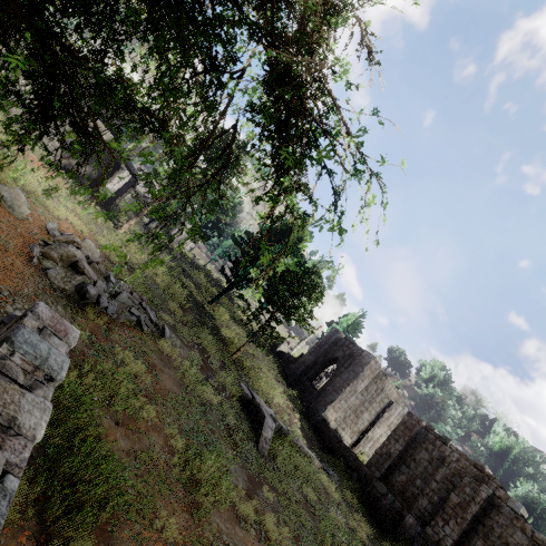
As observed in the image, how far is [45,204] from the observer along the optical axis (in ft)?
48.2

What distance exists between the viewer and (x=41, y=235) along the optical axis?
1270cm

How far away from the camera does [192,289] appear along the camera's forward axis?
2855 centimetres

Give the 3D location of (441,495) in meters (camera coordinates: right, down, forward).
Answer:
(8.87, 11.53, 18.60)

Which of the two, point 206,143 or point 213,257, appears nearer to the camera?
point 206,143

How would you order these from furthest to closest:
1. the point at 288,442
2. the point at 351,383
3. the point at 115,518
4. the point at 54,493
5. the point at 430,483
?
the point at 351,383 > the point at 430,483 > the point at 288,442 > the point at 115,518 > the point at 54,493

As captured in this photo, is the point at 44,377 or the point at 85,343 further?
the point at 85,343

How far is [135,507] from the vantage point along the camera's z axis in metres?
7.72

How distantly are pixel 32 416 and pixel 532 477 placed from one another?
6303cm

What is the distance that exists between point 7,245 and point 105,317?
3.51 m

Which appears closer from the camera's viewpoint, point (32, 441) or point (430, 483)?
point (32, 441)

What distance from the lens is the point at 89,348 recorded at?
418 inches

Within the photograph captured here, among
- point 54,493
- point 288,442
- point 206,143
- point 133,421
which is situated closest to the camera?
point 206,143

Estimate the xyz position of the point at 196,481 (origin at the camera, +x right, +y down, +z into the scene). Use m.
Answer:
(-1.96, 5.50, 10.01)

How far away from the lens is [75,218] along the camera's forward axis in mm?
16965

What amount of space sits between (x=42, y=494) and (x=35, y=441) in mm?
4028

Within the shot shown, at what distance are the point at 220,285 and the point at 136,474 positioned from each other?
41.0m

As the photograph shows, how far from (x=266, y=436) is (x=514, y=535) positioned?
11840mm

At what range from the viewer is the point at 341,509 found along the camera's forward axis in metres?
16.9

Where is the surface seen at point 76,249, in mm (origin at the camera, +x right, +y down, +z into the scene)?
(-6732, -877, 12968)

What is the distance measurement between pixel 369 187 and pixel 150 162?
1275mm

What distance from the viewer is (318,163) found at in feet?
5.63

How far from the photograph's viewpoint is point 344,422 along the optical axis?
91.6 feet
